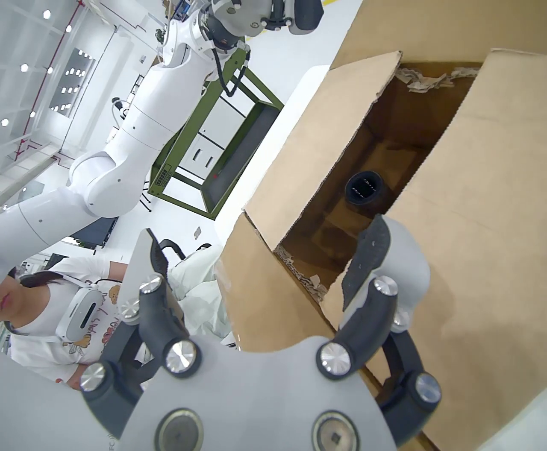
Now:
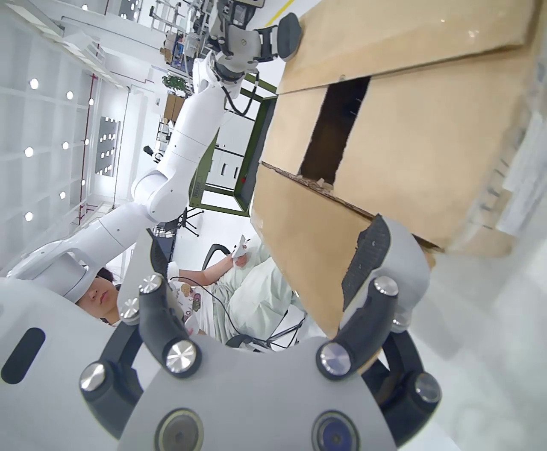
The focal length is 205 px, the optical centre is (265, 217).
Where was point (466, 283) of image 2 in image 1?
hidden
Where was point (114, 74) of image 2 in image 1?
[104, 7]
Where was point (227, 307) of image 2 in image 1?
hidden
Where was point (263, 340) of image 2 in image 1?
hidden
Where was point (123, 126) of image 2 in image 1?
[97, 65]
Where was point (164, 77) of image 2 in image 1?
[158, 31]
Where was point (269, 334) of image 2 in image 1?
hidden
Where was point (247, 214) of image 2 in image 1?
[210, 217]
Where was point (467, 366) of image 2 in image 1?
out of view
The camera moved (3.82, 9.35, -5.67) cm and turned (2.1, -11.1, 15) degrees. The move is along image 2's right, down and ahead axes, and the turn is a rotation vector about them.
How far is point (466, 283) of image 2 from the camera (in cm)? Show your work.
In image 1: hidden, so can't triangulate
Estimated depth ≈ 21.1 cm
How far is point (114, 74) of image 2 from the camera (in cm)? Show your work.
In image 1: (104, 7)
Lens distortion: too large to triangulate
Estimated depth ≈ 515.5 cm
